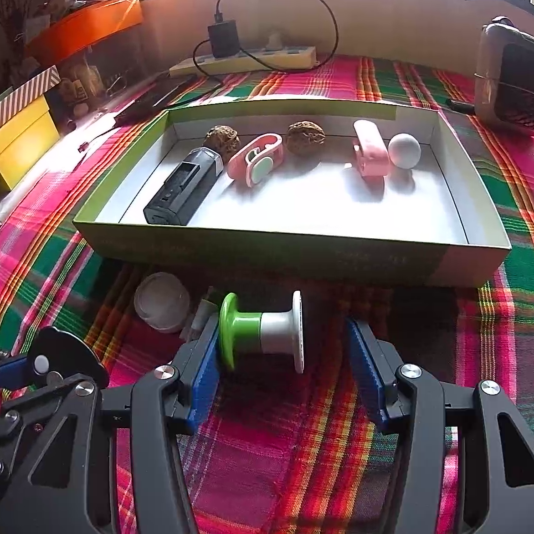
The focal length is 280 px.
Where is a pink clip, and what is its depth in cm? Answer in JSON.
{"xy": [254, 160], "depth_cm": 18.1}
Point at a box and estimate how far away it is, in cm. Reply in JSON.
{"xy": [428, 224], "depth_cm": 15.8}
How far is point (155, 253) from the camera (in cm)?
14.2
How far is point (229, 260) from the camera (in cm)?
13.7
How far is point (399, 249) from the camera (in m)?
0.11
